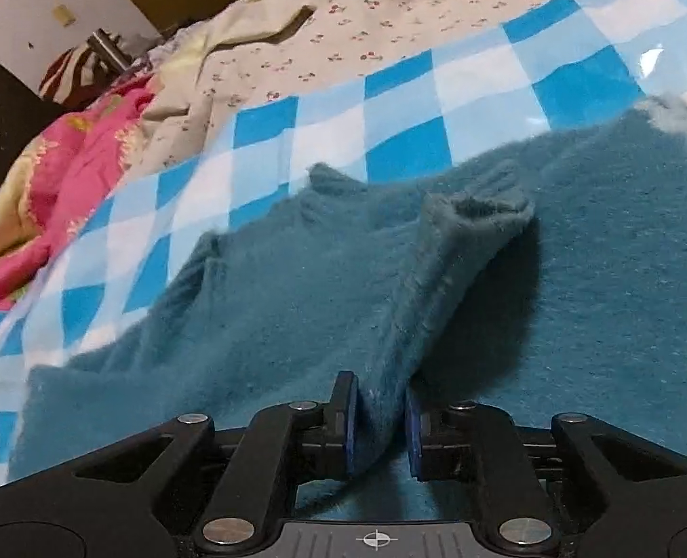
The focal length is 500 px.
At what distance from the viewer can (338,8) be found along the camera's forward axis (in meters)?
0.44

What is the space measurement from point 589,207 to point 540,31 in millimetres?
184

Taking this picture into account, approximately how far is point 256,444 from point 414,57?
335 millimetres

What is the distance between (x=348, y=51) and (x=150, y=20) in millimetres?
2070

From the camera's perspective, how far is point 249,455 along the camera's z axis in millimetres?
76

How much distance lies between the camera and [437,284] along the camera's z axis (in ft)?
0.42

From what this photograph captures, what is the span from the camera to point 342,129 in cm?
33.4

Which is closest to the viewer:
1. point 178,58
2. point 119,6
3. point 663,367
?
point 663,367

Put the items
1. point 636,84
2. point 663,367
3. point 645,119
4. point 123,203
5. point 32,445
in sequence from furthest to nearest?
point 123,203 → point 32,445 → point 636,84 → point 645,119 → point 663,367

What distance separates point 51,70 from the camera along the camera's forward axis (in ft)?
4.36

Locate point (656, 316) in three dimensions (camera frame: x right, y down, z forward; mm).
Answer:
(94, 12, 132)

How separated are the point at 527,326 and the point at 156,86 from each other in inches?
36.48

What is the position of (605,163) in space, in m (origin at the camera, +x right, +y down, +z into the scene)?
(0.097, -0.043, 0.167)

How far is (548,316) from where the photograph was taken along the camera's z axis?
15.1cm

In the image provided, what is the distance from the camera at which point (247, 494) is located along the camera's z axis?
0.07 metres

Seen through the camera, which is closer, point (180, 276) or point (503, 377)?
point (503, 377)

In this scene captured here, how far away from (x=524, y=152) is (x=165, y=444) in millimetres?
184

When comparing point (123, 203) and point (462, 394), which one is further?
point (123, 203)

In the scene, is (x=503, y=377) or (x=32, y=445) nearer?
(x=503, y=377)

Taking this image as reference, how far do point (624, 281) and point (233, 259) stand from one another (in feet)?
0.72

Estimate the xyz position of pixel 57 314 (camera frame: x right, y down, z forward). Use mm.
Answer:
(-275, 36, 429)

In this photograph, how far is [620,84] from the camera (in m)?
0.22

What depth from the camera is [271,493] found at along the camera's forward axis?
0.217ft
